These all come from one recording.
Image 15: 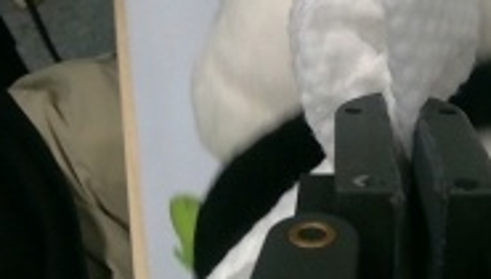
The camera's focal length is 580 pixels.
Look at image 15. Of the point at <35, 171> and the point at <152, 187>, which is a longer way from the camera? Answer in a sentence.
Looking at the point at <35, 171> and the point at <152, 187>, the one further back is the point at <35, 171>.
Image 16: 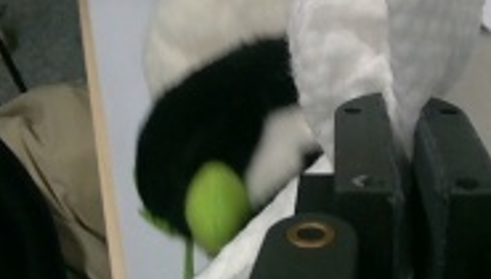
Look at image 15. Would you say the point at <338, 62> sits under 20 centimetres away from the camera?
Yes.
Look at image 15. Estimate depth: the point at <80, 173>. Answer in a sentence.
The point at <80, 173> is at a depth of 40.7 centimetres.
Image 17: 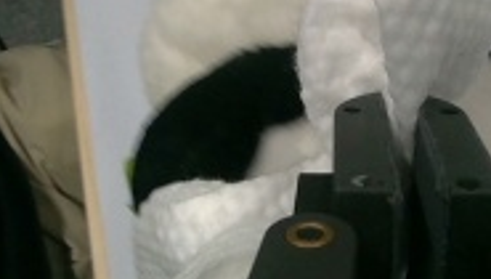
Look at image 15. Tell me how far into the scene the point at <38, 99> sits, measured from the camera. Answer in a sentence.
The camera is separated from the point at <38, 99> by 43.5 centimetres.
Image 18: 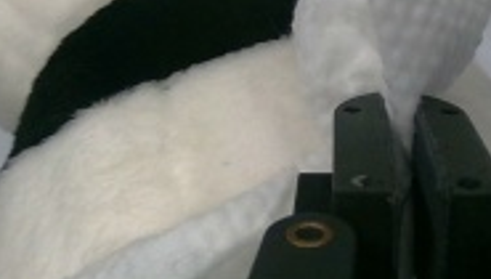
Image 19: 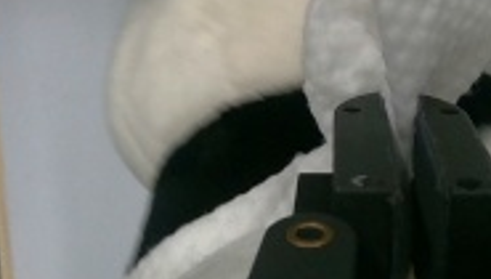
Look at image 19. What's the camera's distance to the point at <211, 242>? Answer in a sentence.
The distance from the camera to the point at <211, 242> is 10.7 centimetres.
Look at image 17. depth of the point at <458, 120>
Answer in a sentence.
The estimated depth of the point at <458, 120> from the camera is 9.3 centimetres.
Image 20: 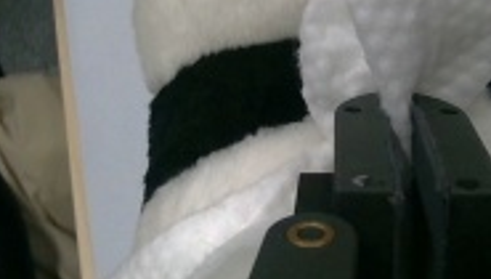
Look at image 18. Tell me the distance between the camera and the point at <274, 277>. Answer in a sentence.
From the look of it, the point at <274, 277> is 6.3 centimetres from the camera.
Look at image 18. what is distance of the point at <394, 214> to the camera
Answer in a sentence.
Along the camera's viewing axis, the point at <394, 214> is 7.4 centimetres out.
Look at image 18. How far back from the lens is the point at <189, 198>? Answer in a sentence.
The camera depth at the point at <189, 198> is 11.7 centimetres.
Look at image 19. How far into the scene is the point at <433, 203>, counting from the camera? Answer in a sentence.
The point at <433, 203> sits 7.8 centimetres from the camera.
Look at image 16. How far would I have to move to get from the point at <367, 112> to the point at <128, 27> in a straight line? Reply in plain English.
Straight-line distance, the point at <367, 112> to the point at <128, 27>: 28.1 centimetres.
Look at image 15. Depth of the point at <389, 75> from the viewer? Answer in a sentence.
The z-distance from the camera to the point at <389, 75> is 10.4 centimetres.
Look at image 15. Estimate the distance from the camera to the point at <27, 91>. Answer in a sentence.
The picture puts the point at <27, 91> at a depth of 44.8 centimetres.
